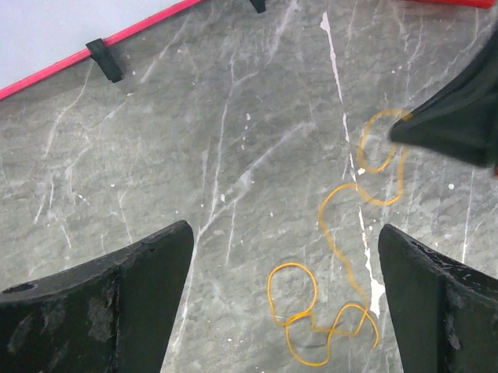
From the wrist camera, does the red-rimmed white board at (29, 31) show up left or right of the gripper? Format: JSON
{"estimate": "left"}

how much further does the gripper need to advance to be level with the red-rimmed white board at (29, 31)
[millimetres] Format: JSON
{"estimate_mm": 169}

